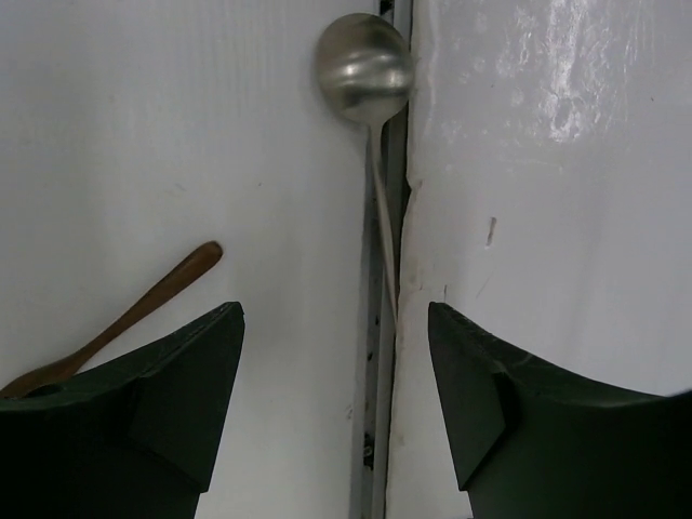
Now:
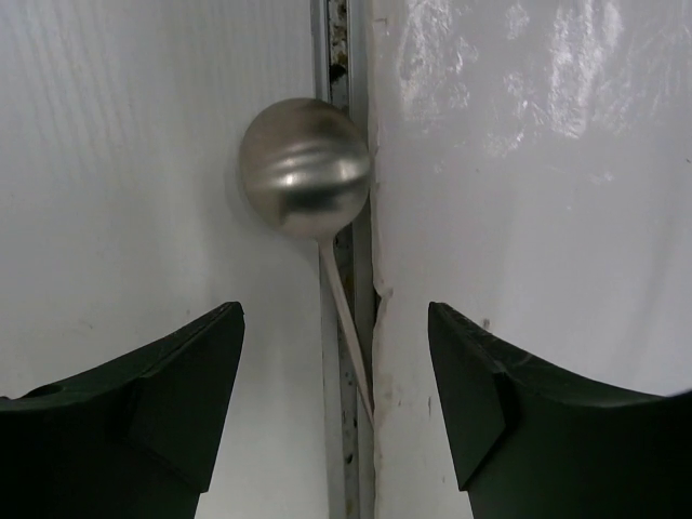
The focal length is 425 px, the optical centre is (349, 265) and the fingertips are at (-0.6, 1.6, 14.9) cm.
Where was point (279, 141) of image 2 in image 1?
[346, 46]
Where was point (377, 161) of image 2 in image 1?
[417, 71]
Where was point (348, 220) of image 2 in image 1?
[393, 113]
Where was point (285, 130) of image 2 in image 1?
[351, 38]
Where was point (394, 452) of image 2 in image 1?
[412, 337]
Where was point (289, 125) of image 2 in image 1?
[354, 35]
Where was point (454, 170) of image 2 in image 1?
[474, 82]
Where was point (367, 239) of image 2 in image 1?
[402, 140]
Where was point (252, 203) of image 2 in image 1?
[322, 91]
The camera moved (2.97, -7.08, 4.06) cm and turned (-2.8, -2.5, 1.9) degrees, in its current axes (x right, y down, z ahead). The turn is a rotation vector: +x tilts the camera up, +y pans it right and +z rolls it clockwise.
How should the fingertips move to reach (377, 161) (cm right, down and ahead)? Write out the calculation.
Same point in image 1: (417, 71)
Lens distortion: small
Without the rotation = (417, 71) rotated by (2.8, 2.5, -1.9) degrees = (431, 41)
Shift in y = 41 - 161 = -120 px
Pixels from centre = 41 - 265 = -224 px
Depth = (focal length · move down - pixels from centre · move ahead) / shift = (425 · (-7.08) - (-224) · 4.06) / (-120) = (-3009 - (-909.44)) / (-120) = -2099.56 / (-120) = 17.5 cm
Right of the camera = (x - centre x) · depth / focal length = (377 - 349) · 17.5 / 425 = 1.2 cm
Down from the camera = (y - centre y) · depth / focal length = (161 - 265) · 17.5 / 425 = -4.3 cm
From the fingertips = (right, down, depth) - fingertips = (1.2, -4.3, 17.5) - (-0.6, 1.6, 14.9) = (1.8, -5.9, 2.6) cm
Between the fingers? no
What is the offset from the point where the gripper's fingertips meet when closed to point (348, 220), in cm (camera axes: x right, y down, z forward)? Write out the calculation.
Same point in image 1: (393, 113)
Lens distortion: small
Without the rotation = (393, 113) rotated by (2.8, 2.5, -1.9) degrees = (407, 87)
Shift in y = 87 - 220 = -133 px
Pixels from centre = 87 - 265 = -178 px
Depth = (focal length · move down - pixels from centre · move ahead) / shift = (425 · (-7.08) - (-178) · 4.06) / (-133) = (-3009 - (-722.68)) / (-133) = -2286.32 / (-133) = 17.2 cm
Right of the camera = (x - centre x) · depth / focal length = (348 - 349) · 17.2 / 425 = 0.0 cm
Down from the camera = (y - centre y) · depth / focal length = (220 - 265) · 17.2 / 425 = -1.8 cm
From the fingertips = (right, down, depth) - fingertips = (0.0, -1.8, 17.2) - (-0.6, 1.6, 14.9) = (0.6, -3.4, 2.3) cm
Between the fingers? no
